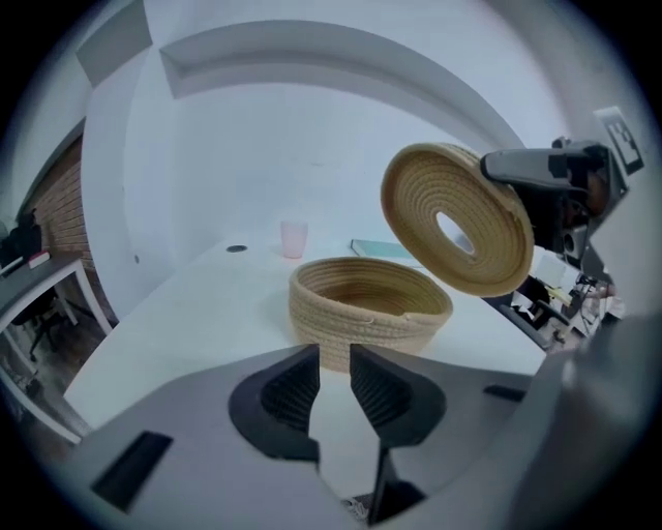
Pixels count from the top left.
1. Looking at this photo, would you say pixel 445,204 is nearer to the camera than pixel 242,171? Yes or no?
yes
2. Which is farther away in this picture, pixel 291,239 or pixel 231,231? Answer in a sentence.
Out of pixel 291,239 and pixel 231,231, the one further from the camera is pixel 231,231.
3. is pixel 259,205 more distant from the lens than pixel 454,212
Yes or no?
yes
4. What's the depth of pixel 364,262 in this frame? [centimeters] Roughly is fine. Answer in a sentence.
The camera is separated from pixel 364,262 by 25 centimetres.
